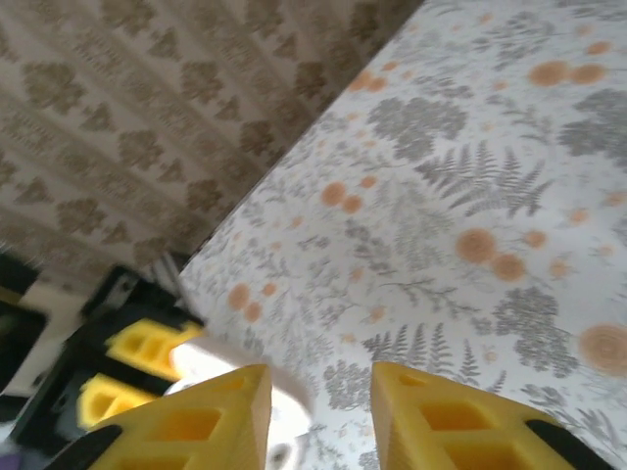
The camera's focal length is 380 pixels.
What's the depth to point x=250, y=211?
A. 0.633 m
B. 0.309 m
A.

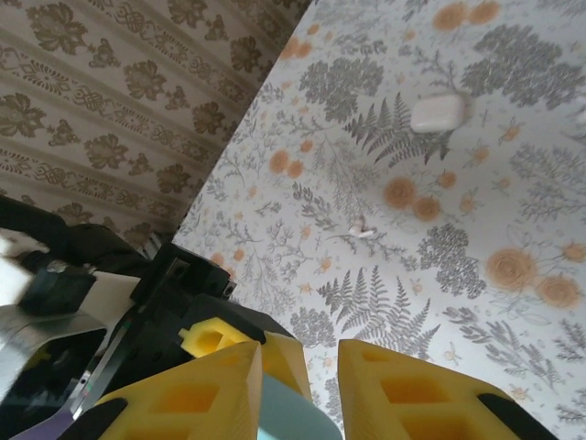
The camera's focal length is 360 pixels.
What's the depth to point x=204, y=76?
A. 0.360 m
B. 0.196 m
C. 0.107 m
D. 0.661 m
D.

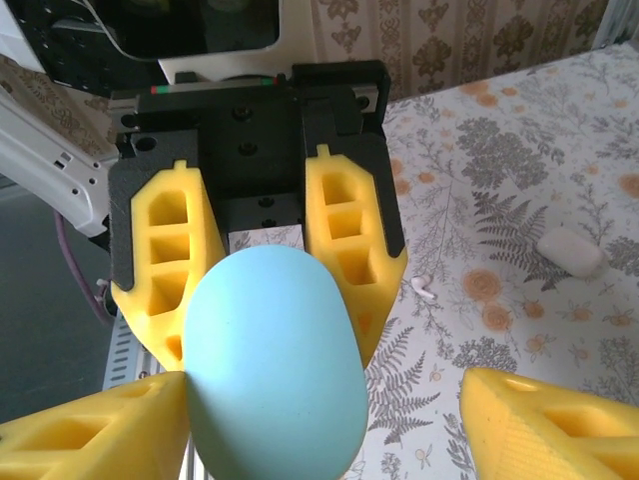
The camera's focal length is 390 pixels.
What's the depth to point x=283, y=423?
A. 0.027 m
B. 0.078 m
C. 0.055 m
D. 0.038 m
B.

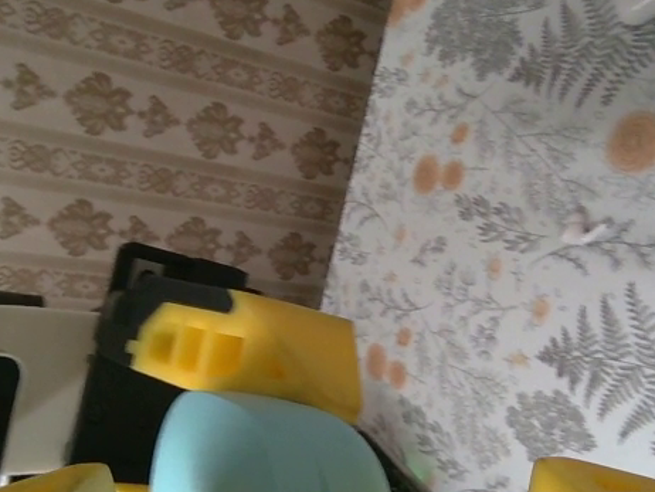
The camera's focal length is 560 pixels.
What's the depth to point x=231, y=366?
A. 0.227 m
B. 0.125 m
B.

